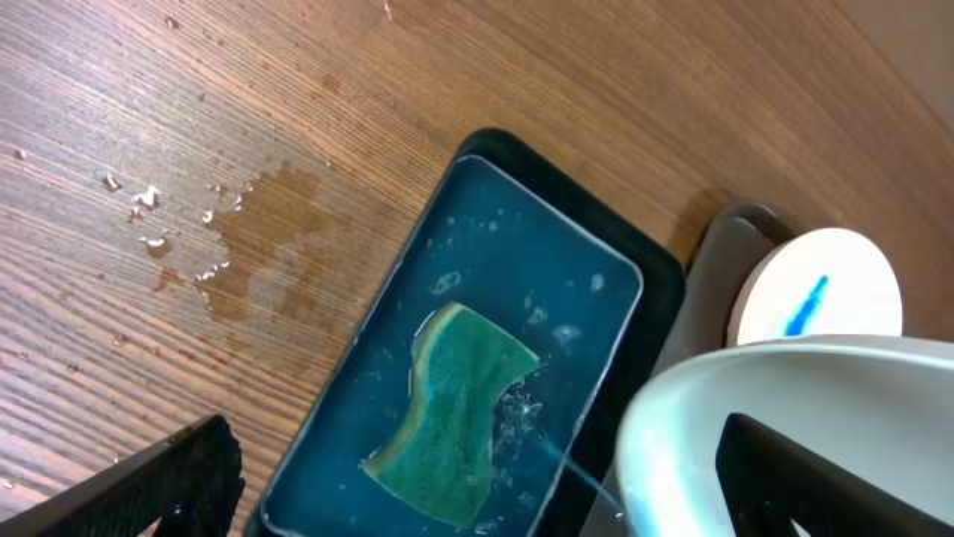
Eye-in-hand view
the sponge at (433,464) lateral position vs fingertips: 2.6 cm left.
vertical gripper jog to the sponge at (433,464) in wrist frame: 15.1 cm down.
